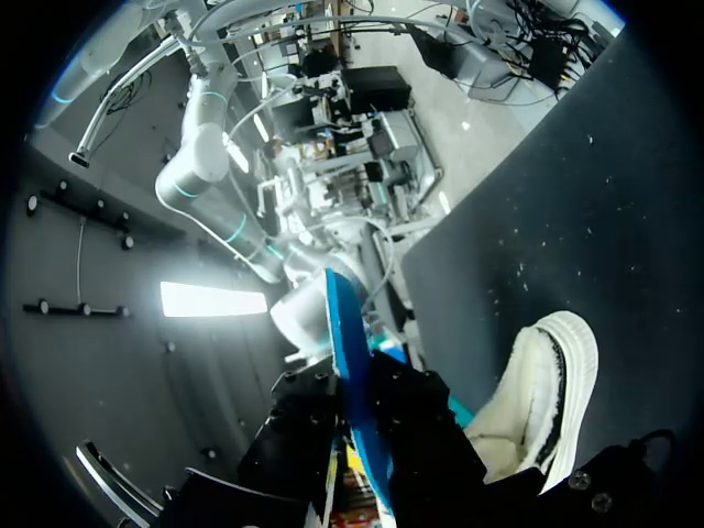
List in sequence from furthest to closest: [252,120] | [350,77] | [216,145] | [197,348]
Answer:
[252,120], [197,348], [350,77], [216,145]

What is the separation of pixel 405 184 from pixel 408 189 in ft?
0.279

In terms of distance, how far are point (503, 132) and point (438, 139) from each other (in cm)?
74.5

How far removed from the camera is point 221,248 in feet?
11.117

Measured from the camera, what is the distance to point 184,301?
1.620 m

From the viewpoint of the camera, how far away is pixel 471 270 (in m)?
0.306

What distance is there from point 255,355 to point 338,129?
4.049m

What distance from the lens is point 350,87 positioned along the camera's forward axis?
59.27 inches

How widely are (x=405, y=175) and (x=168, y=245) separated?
2.796 metres

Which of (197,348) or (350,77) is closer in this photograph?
(350,77)

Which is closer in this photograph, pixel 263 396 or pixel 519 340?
pixel 519 340

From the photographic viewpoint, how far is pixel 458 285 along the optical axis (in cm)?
36.4

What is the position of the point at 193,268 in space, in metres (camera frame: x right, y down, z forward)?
(-2.220, -0.021, 2.549)

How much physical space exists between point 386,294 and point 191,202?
1104 millimetres

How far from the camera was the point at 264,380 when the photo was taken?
158.49 inches

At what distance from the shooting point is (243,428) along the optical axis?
283.3 centimetres

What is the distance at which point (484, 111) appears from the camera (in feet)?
2.922

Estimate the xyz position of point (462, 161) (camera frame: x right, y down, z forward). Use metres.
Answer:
(0.686, -0.723, 1.310)

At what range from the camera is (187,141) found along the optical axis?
329 mm

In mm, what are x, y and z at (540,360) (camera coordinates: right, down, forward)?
(142, 70, 130)

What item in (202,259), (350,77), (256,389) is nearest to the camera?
(350,77)

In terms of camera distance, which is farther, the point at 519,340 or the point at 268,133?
the point at 268,133

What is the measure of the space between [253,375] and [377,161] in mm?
4036
